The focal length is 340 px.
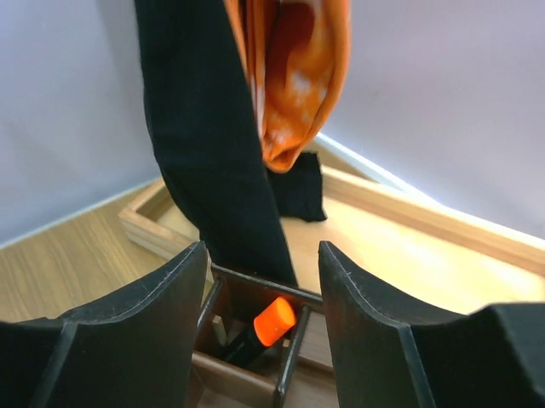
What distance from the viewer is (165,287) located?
0.10 metres

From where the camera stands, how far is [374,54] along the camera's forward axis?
54.1 cm

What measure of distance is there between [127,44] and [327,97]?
324 millimetres

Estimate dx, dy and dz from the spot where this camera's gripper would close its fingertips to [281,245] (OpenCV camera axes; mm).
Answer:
(12, 14, 134)

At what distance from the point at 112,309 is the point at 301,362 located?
8.22 inches

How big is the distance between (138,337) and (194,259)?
5.2cm

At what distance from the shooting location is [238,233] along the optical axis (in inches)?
10.06

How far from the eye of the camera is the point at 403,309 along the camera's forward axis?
0.07m

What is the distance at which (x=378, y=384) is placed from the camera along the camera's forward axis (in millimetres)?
66

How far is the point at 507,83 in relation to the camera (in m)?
0.41

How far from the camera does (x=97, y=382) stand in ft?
0.20

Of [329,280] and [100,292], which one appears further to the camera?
[100,292]

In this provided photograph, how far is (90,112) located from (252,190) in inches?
14.91

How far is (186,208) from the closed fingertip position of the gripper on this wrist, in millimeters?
114

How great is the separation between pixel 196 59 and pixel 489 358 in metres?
0.18

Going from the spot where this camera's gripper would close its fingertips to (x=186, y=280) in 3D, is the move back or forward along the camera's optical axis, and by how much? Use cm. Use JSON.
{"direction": "back", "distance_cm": 3.4}

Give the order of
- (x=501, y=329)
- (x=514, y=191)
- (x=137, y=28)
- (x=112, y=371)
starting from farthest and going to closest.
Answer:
(x=514, y=191) → (x=137, y=28) → (x=112, y=371) → (x=501, y=329)

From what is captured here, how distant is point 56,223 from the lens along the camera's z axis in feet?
1.66

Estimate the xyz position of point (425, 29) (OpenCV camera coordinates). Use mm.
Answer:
(209, -245, 459)

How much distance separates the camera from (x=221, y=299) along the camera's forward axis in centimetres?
28.4

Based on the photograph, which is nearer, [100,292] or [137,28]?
[137,28]

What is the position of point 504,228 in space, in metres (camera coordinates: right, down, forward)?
(0.316, 0.031, 0.455)

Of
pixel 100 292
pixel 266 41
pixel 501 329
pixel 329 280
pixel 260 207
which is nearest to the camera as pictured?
pixel 501 329

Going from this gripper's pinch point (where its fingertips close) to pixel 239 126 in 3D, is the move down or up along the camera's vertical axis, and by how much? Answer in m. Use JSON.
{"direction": "up", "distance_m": 0.069}

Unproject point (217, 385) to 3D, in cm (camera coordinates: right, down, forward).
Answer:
(-4.8, 15.0, 27.6)

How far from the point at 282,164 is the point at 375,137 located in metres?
0.29

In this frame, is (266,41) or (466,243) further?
(466,243)
